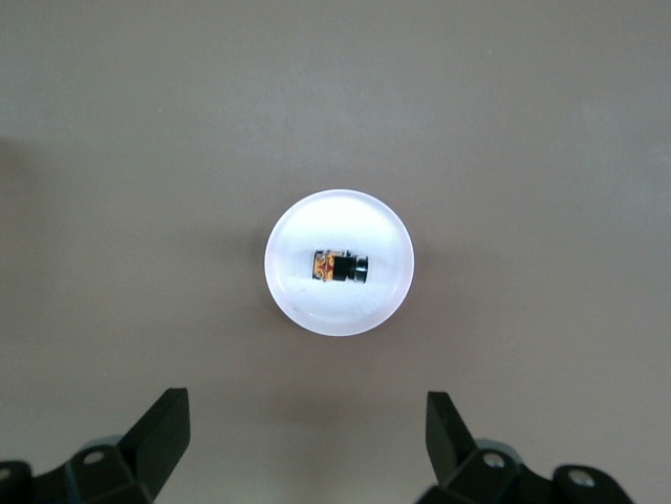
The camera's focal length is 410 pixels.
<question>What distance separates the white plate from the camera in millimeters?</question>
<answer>501</answer>
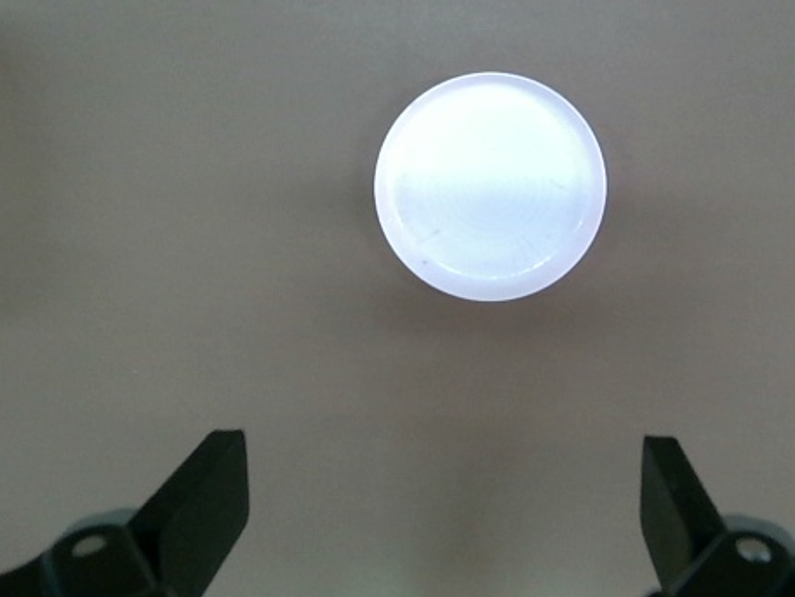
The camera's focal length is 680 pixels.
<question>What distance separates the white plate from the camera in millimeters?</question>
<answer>544</answer>
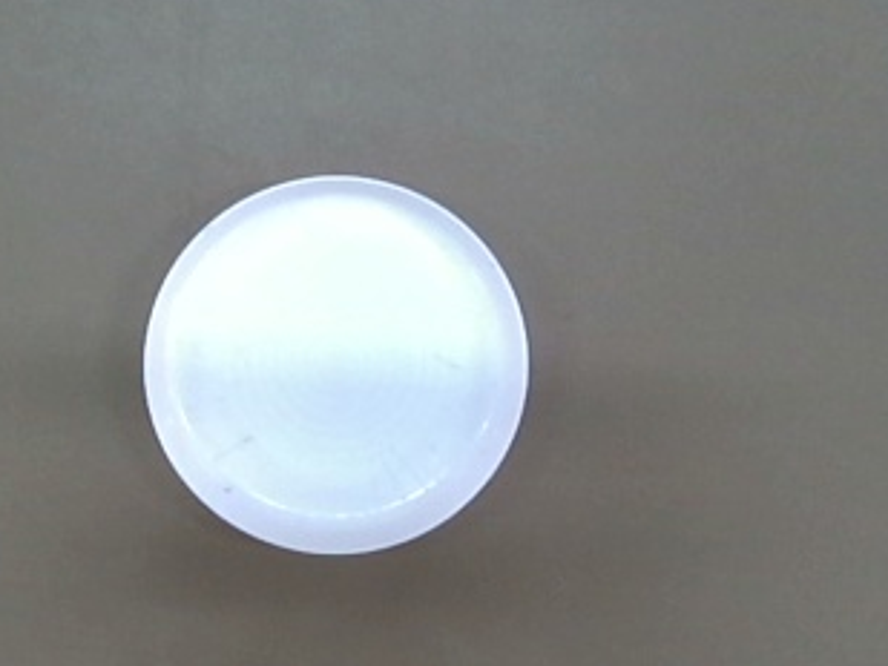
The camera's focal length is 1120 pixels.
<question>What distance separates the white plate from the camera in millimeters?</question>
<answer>543</answer>
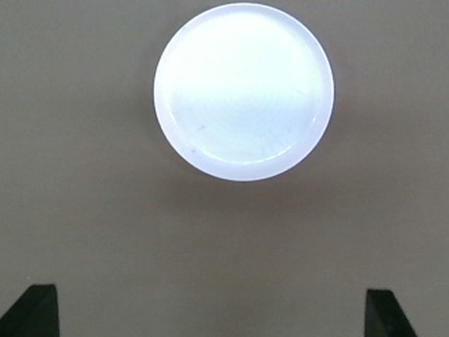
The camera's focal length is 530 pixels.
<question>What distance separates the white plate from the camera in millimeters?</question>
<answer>545</answer>
